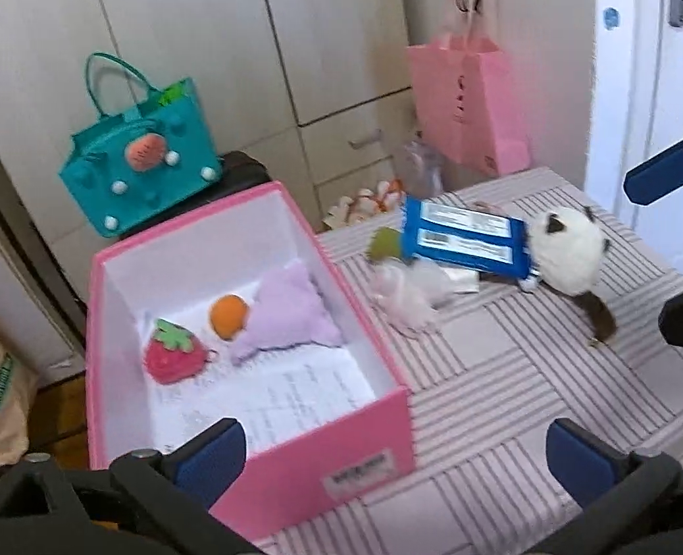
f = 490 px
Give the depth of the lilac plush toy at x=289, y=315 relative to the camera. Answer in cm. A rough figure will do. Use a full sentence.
The z-distance from the camera to the lilac plush toy at x=289, y=315 is 45 cm.
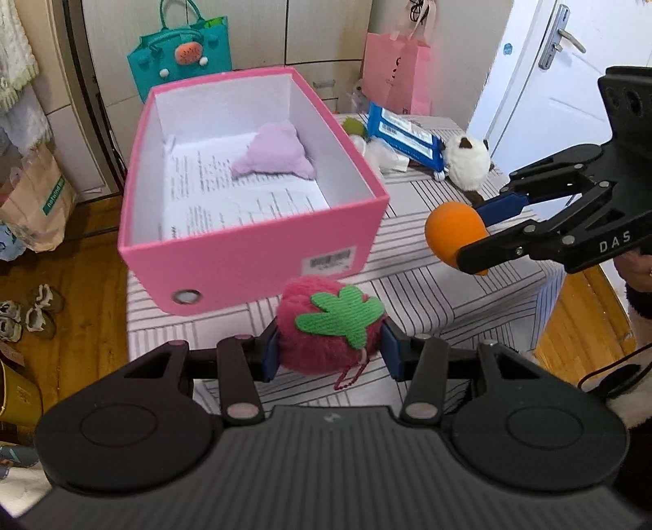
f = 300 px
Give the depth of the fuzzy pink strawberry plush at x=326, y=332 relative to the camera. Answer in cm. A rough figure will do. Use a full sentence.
The z-distance from the camera to the fuzzy pink strawberry plush at x=326, y=332 is 13 cm.
